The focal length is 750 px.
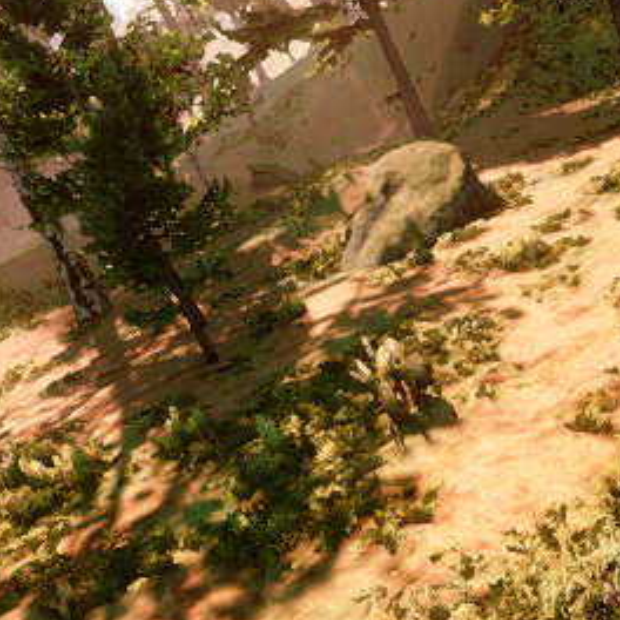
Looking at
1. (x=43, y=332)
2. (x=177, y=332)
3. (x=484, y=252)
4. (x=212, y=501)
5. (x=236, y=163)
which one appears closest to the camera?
(x=212, y=501)

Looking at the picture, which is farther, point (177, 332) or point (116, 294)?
point (116, 294)

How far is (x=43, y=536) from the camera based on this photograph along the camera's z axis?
7.33 meters

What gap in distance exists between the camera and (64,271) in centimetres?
1735

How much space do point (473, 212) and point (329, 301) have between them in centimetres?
296

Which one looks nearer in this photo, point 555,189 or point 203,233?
point 203,233

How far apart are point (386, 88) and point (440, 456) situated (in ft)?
86.5

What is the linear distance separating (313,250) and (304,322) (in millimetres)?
4840

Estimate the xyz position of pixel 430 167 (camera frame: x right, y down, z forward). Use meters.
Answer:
(2.10, -2.37, 12.85)

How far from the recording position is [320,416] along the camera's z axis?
7.11 metres

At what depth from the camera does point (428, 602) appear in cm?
398

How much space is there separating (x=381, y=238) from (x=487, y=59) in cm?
1468

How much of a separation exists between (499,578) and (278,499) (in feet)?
8.31

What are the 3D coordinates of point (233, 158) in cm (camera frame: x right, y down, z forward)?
(-332, -675, 3511)

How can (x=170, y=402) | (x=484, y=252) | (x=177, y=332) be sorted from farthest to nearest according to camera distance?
1. (x=177, y=332)
2. (x=484, y=252)
3. (x=170, y=402)

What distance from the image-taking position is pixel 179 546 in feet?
19.8

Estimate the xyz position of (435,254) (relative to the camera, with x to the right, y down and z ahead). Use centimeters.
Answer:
(192, -80, 1126)

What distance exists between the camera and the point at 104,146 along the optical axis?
390 inches

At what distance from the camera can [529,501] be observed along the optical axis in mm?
4520

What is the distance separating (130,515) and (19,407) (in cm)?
775

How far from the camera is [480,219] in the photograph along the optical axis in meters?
11.6

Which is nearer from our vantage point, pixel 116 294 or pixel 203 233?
pixel 203 233

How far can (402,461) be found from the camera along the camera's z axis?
18.7 feet
